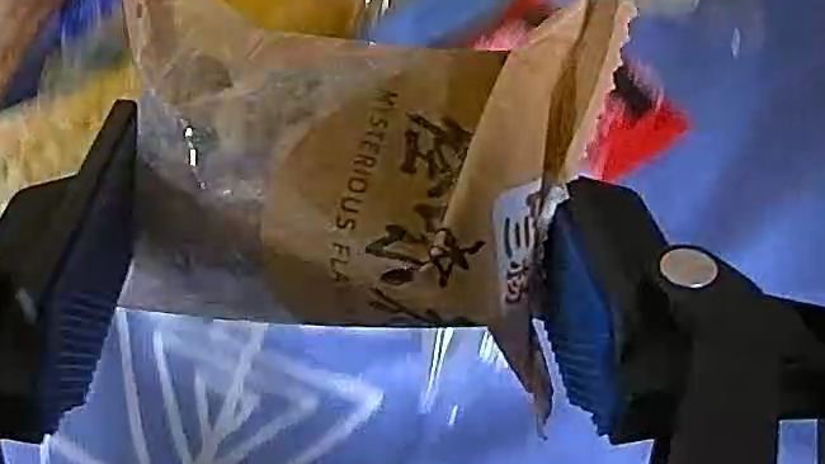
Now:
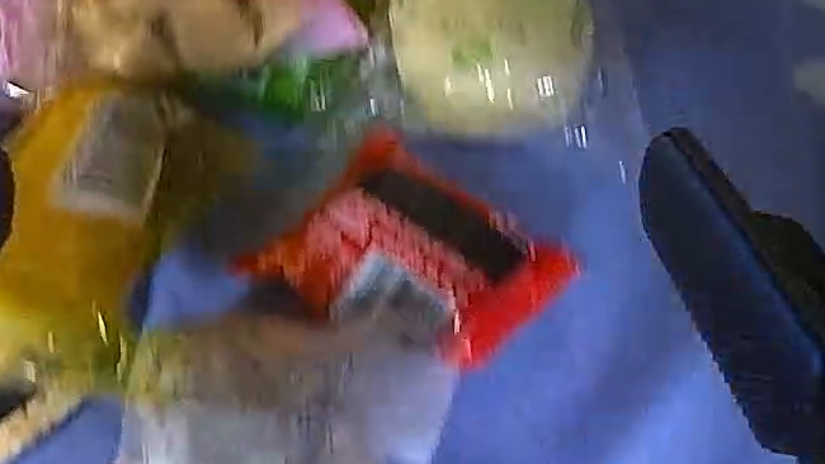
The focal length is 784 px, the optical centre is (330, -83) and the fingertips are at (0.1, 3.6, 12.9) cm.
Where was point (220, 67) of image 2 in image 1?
out of view
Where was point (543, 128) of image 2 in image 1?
[680, 5]
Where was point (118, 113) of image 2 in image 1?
out of view
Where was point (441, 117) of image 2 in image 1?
out of view
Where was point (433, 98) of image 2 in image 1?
out of view
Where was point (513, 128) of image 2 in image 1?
[653, 1]
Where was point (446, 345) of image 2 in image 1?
[588, 158]
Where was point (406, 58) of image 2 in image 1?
out of view
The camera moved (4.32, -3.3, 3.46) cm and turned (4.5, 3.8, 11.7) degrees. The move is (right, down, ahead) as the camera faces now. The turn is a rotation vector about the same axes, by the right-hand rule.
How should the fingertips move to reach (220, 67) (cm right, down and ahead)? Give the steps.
In image 1: out of view, so can't triangulate
Depth by eye ≈ 21.6 cm
Right of the camera = (x - centre x) * depth / focal length = (220 - 330) * 21.6 / 784 = -3.0 cm
Down from the camera = (y - centre y) * depth / focal length = (67 - (-83)) * 21.6 / 784 = 4.1 cm
Offset = (right, down, depth) - fingertips = (-3.0, 4.1, 21.6) - (0.1, 3.6, 12.9) = (-3.1, 0.5, 8.7) cm
Between the fingers? no
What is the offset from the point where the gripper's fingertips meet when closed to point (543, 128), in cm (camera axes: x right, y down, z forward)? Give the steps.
In image 1: (680, 5)
Lens distortion: too large to triangulate
Depth by eye ≈ 21.1 cm
Right of the camera ≈ 6.1 cm
Down from the camera ≈ 6.0 cm
Offset = (right, down, depth) - fingertips = (6.1, 6.0, 21.1) - (0.1, 3.6, 12.9) = (6.0, 2.4, 8.2) cm
Between the fingers? no
